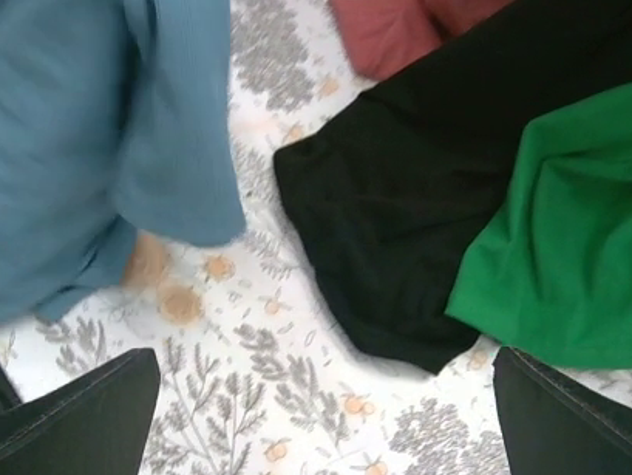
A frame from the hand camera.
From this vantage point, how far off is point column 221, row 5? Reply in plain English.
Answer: Measured from the camera, point column 221, row 5 is 0.277 m away.
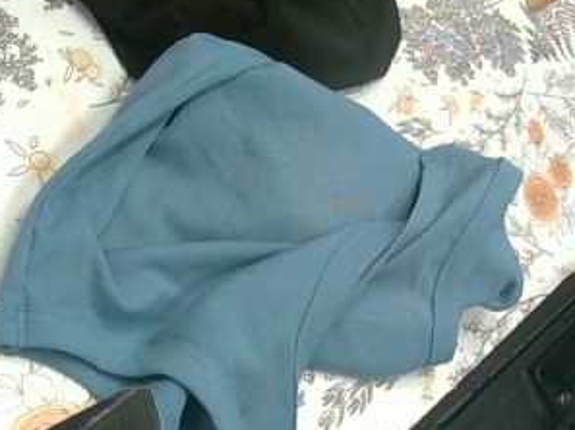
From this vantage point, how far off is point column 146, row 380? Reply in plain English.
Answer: Measured from the camera, point column 146, row 380 is 0.349 m away.
